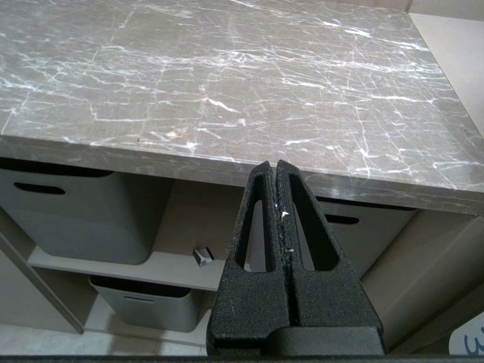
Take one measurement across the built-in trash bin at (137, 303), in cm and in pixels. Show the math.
Actual size ≈ 24.8 cm
Edges: (104, 299), (198, 312)
Apparent size = sqrt((198 - 104)^2 + (312 - 299)^2) = 95 px
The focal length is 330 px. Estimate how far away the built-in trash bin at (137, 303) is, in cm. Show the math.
Depth = focal length * actual size / apparent size = 330 * 24.8 / 95 = 86.1 cm
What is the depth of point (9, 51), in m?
0.454
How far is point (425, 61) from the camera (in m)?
0.513
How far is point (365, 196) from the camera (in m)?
0.351
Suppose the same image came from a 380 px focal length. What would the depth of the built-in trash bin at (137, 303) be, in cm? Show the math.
Depth = focal length * actual size / apparent size = 380 * 24.8 / 95 = 99.2 cm
